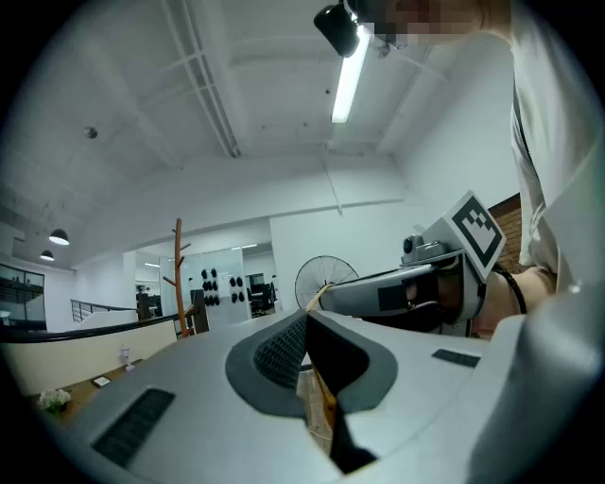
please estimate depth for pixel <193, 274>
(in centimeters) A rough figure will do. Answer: around 356 cm
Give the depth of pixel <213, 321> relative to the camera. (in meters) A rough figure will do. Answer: around 3.29 m
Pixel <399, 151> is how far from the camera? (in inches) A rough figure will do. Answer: around 86 in
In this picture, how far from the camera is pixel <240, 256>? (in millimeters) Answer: around 3788 mm
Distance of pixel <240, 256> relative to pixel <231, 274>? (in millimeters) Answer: around 569 mm
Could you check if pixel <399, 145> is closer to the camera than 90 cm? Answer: nope
